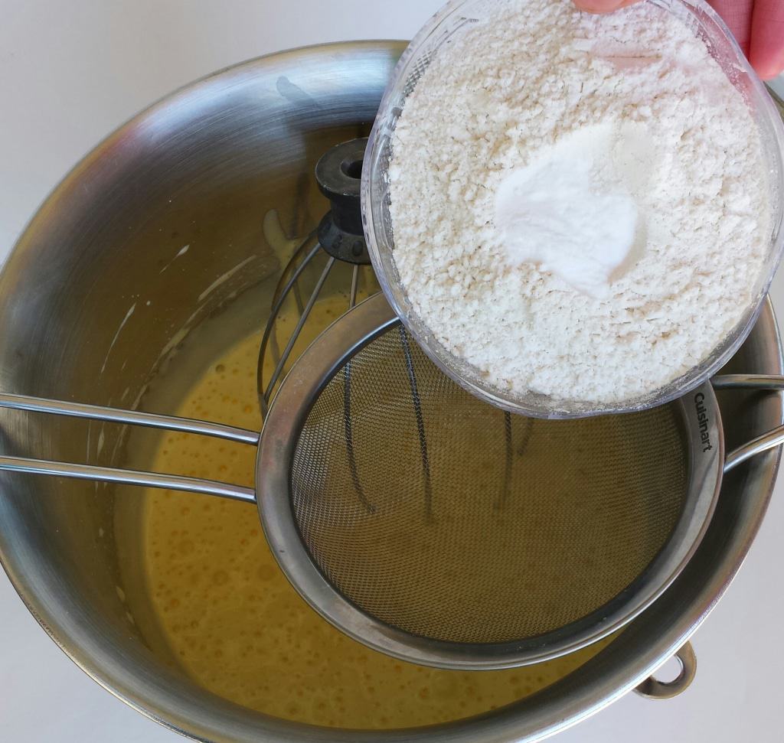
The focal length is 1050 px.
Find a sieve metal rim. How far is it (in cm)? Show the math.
Position in the image: (403, 640)
Edge pixels: (256, 464), (680, 571)
Size in the image = √((680 - 256)² + (571 - 464)²) = 437 px
Physical size ≈ 12.9 cm
Depth = focal length × physical size / size in the image = 1050 × 12.9 / 437 = 31.0 cm
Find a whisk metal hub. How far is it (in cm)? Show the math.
Position in the image: (343, 201)
Edge pixels: (341, 145), (346, 261)
Size in the image = √((346 - 341)² + (261 - 145)²) = 116 px
Physical size ≈ 3.7 cm
Depth = focal length × physical size / size in the image = 1050 × 3.7 / 116 = 33.5 cm
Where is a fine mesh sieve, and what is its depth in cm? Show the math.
Position in the image: (476, 501)
Edge pixels: (291, 473), (671, 532)
Size in the image = √((671 - 291)² + (532 - 473)²) = 385 px
Physical size ≈ 12.6 cm
Depth = focal length × physical size / size in the image = 1050 × 12.6 / 385 = 34.4 cm
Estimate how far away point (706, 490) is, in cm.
30.1
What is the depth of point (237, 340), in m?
0.419
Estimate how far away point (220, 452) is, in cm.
39.7
